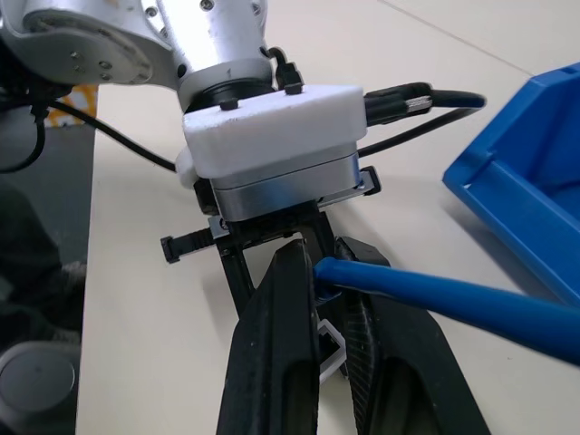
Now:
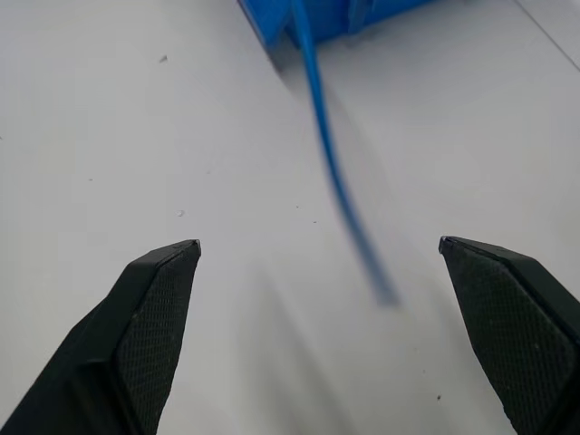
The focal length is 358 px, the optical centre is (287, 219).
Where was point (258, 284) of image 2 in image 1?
out of view
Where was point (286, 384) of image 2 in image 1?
out of view
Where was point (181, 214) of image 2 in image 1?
out of view
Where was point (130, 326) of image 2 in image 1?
on the gripper
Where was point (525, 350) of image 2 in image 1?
on the gripper
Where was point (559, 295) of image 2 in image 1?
on the gripper
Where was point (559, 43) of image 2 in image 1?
out of view
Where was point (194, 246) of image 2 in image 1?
on the gripper
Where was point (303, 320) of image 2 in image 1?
out of view
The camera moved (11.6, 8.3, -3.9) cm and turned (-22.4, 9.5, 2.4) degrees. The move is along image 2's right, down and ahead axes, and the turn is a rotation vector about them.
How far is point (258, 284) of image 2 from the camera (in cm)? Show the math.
Same point in image 1: out of view, so can't triangulate
Depth by eye ≈ 17.7 cm
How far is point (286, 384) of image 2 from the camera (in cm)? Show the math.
Same point in image 1: out of view, so can't triangulate
Depth by eye ≈ 16.4 cm
